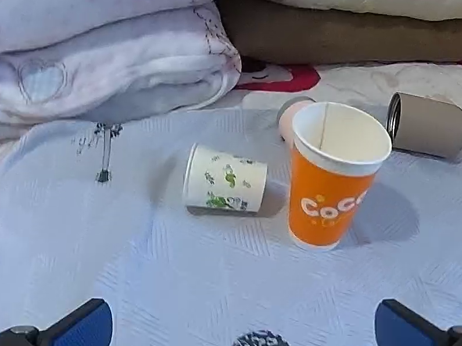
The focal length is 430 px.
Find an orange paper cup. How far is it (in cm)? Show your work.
Pixel: (354, 136)
Edges: (337, 243), (343, 103)
Size in the image = √((343 − 337)² + (243 − 103)²) = 140 px
Physical size ≈ 13.9 cm
Depth = focal length × physical size / size in the image = 430 × 13.9 / 140 = 42.7 cm
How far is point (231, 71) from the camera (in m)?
0.606
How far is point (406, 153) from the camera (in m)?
0.567
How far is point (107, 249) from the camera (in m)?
0.419
